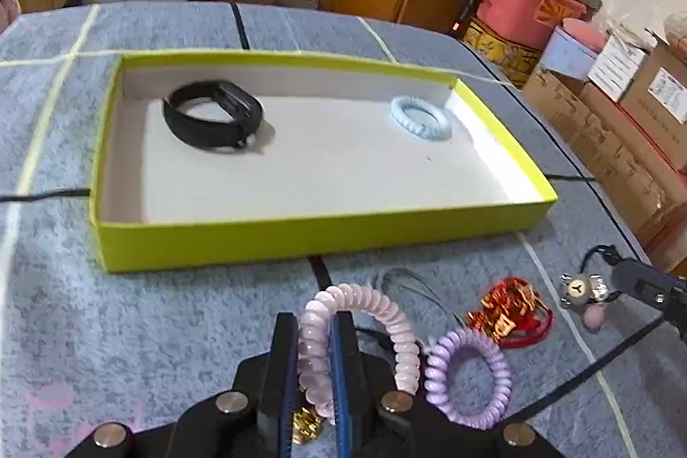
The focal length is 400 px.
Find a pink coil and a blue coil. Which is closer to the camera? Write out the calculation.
Pink coil: at (385, 316), depth ≈ 13.8 cm
Blue coil: at (420, 116), depth ≈ 31.6 cm
Depths: 13.8 < 31.6
Closer: pink coil
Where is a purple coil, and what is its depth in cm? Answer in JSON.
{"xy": [469, 374], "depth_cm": 17.4}
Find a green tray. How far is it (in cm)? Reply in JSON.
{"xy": [317, 239], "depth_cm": 18.4}
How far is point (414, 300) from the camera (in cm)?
19.6
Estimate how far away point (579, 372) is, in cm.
18.4
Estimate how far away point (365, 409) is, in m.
0.076
